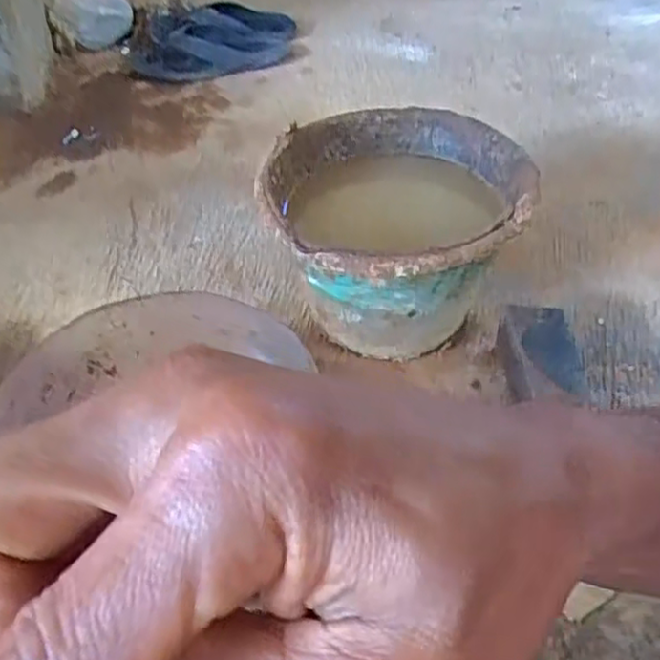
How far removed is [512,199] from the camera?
2.137 ft

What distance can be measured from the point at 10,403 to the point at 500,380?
0.437 m

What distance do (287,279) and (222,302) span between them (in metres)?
0.213

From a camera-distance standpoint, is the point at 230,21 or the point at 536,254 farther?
the point at 230,21

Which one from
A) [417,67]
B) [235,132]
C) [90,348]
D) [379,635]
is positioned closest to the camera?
[379,635]

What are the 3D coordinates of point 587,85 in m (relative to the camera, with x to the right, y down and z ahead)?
(0.405, -0.384, 1.092)

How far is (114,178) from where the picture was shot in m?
0.967

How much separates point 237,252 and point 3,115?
20.30 inches

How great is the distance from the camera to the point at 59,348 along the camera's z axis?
0.575 m

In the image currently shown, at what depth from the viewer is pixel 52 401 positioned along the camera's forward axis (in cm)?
57.6

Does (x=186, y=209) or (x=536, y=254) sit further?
(x=186, y=209)

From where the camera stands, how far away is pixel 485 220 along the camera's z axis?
783mm

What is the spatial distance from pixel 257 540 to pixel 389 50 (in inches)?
49.95

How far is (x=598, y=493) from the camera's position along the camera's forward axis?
156 mm

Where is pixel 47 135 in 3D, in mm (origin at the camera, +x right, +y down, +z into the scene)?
(-445, -307, 1097)

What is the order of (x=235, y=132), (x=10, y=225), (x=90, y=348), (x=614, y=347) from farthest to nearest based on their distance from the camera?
(x=235, y=132) → (x=10, y=225) → (x=614, y=347) → (x=90, y=348)

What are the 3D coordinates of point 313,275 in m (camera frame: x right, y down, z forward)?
(-0.014, -0.048, 0.608)

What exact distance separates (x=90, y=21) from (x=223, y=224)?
64.7 cm

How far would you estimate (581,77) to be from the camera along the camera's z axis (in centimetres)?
111.4

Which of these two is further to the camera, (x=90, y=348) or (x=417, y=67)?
(x=417, y=67)

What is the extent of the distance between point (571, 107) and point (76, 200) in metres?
0.739

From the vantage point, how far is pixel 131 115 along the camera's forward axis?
1.117 metres

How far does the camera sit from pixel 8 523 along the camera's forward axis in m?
0.122
